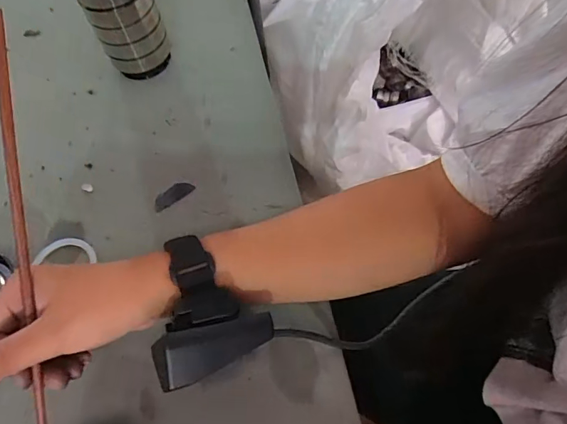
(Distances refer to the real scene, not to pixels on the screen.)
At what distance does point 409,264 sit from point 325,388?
104 millimetres

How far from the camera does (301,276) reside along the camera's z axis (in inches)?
12.17

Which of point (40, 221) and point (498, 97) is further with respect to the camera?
point (40, 221)

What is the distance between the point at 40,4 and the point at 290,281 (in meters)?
0.46

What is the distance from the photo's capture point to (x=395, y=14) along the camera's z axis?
1.652 feet

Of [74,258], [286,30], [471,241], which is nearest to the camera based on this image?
[471,241]

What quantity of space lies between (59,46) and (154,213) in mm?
260

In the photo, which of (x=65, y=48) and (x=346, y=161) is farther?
(x=346, y=161)

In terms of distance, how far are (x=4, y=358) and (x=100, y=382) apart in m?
0.09

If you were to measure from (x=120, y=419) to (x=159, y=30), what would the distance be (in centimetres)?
34.6

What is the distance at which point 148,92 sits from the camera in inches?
17.35

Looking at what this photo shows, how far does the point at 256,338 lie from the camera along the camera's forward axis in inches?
11.02

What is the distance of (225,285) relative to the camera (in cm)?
29.1

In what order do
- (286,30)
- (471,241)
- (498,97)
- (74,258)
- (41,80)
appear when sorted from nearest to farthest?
(498,97), (471,241), (74,258), (41,80), (286,30)

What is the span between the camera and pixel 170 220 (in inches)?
15.11

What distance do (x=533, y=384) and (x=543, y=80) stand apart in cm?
21.4

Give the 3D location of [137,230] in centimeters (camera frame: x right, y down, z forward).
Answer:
(-12.7, 1.5, 38.3)

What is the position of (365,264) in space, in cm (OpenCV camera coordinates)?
(5.7, 3.6, 32.0)

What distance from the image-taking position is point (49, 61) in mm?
471

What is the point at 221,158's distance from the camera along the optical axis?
0.41 meters

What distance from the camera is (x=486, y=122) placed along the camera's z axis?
0.27 metres

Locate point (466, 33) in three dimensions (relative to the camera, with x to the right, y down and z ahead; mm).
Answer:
(323, -315, 783)

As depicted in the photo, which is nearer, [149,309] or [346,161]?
[149,309]
